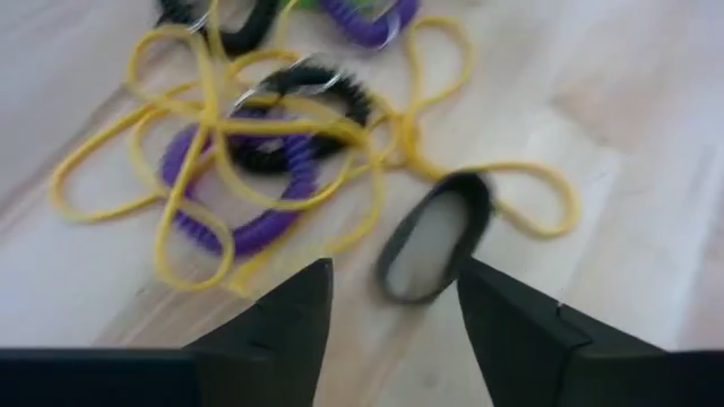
The spot at [138, 91] has a depth from the camera of fourteen centimetres.
The z-distance from the camera to the spot at [85, 180] is thirteen centimetres.
Straight-line distance, the spot at [315, 48] to the spot at [85, 180]: ten centimetres.
From the viewpoint of this photo, the spot at [476, 97] is sixteen centimetres away.
Of the two, the spot at [632, 293] and the spot at [605, 110], the farther is the spot at [605, 110].
Of the spot at [119, 196] and the spot at [315, 48], the lower depth value goes to the spot at [119, 196].
The 3D distance between the spot at [605, 110] and the spot at [119, 196] comes to twenty-one centimetres.
Measured in 3D, the distance from the spot at [632, 293] to the spot at [138, 91] is twenty-one centimetres.
